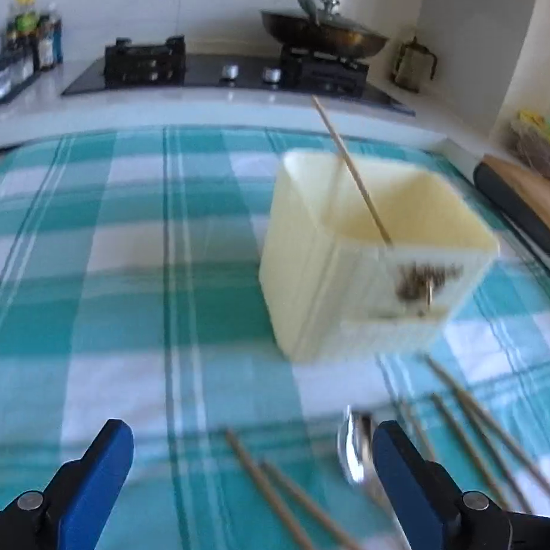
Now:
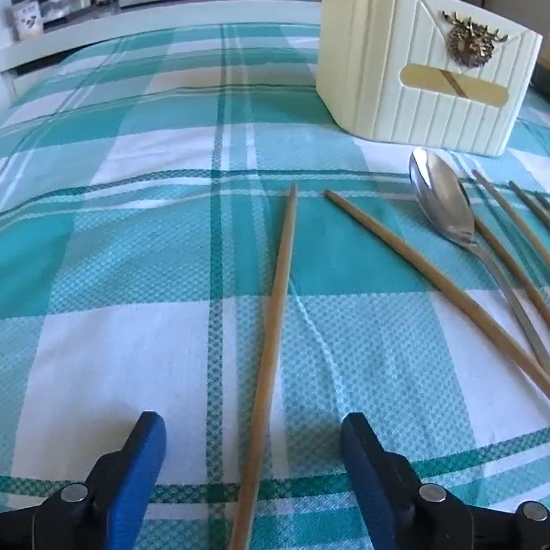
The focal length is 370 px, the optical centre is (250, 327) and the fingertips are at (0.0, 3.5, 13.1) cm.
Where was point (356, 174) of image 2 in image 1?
[292, 430]
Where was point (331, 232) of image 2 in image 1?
[269, 508]
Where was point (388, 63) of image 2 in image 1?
[334, 313]
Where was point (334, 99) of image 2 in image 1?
[277, 317]
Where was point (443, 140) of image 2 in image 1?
[379, 351]
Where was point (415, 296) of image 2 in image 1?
out of view
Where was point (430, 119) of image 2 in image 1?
[368, 342]
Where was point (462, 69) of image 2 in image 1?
[407, 307]
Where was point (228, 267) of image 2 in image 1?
out of view
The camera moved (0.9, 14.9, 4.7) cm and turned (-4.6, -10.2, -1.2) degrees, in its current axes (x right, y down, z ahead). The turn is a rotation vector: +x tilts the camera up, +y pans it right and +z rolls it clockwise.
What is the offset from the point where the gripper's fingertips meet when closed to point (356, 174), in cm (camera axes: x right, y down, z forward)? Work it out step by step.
In image 1: (292, 430)
Lens distortion: too large to triangulate
Depth ≈ 20.9 cm
Right of the camera ≈ 6.6 cm
Down from the camera ≈ -9.5 cm
Offset = (right, down, depth) - fingertips = (6.6, -9.5, 20.9) - (0.0, 3.5, 13.1) = (6.6, -13.0, 7.8) cm
Between the fingers? no
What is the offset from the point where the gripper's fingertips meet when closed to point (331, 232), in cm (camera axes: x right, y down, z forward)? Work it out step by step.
In image 1: (269, 508)
Lens distortion: too large to triangulate
Depth ≈ 17.9 cm
Right of the camera ≈ 4.1 cm
Down from the camera ≈ -4.8 cm
Offset = (right, down, depth) - fingertips = (4.1, -4.8, 17.9) - (0.0, 3.5, 13.1) = (4.1, -8.3, 4.8) cm
Between the fingers? no
